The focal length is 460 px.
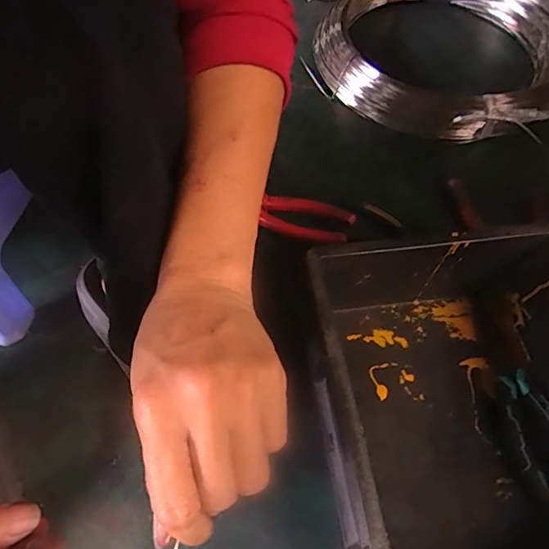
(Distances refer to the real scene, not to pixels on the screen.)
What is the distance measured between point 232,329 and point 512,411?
14.88 inches

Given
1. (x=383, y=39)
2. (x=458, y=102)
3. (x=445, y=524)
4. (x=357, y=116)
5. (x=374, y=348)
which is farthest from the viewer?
(x=383, y=39)

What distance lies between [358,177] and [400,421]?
1.090ft

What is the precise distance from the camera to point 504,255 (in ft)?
1.533

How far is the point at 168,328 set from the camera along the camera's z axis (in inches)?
7.97

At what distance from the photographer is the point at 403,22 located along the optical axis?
842 mm

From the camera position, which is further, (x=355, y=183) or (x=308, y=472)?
(x=355, y=183)

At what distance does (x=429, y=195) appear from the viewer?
624mm

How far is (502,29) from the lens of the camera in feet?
2.665

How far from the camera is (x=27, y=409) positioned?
45.4 centimetres

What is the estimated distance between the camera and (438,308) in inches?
20.91

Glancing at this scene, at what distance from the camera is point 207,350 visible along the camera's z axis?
0.190m

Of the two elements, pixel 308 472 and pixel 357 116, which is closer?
pixel 308 472

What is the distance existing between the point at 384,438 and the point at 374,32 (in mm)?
679

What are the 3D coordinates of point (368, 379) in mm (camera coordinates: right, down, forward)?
(96, 109, 490)

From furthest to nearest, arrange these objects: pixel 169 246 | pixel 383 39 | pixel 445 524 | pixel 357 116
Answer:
1. pixel 383 39
2. pixel 357 116
3. pixel 445 524
4. pixel 169 246

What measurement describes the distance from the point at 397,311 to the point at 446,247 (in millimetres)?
107

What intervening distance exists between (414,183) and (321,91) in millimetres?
215

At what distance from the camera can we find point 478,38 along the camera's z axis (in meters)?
0.831

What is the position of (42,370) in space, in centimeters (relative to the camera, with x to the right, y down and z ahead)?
(-25.4, 10.4, 48.0)

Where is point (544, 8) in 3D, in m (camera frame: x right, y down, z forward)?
(0.420, -0.418, 0.753)

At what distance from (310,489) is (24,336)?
349 mm
